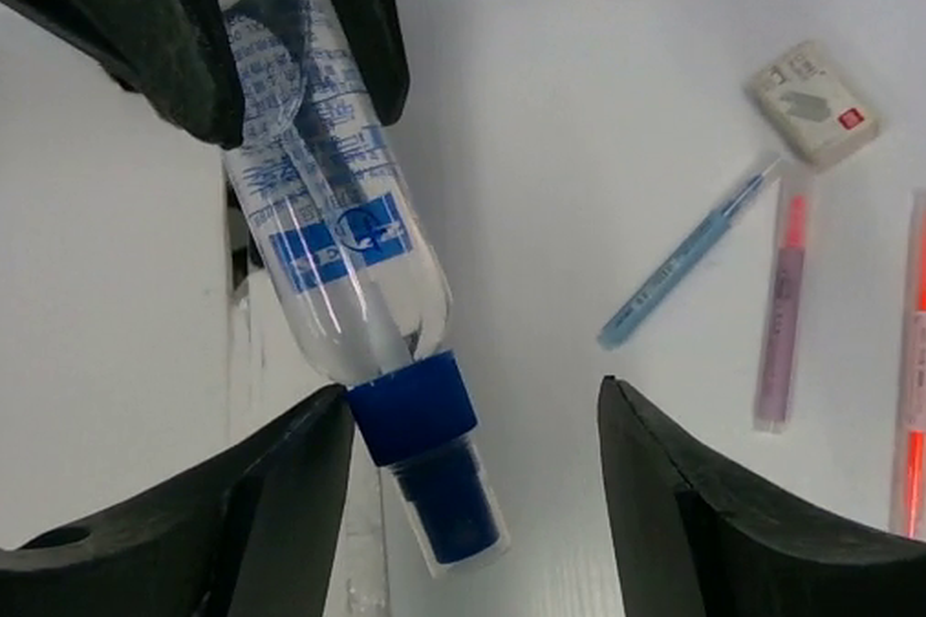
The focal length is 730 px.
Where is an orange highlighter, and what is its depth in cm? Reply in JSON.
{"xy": [914, 427], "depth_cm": 27.7}
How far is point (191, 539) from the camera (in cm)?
7.5
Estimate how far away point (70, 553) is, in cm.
6.6
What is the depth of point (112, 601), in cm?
5.9
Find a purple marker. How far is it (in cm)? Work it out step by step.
Position in the image: (773, 407)
Endpoints: (769, 431), (799, 179)
Size in pixels = √((799 - 769)² + (431 - 179)²) = 254 px
True size ≈ 11.3 cm
Distance = focal length × true size / size in pixels = 730 × 11.3 / 254 = 32.5 cm
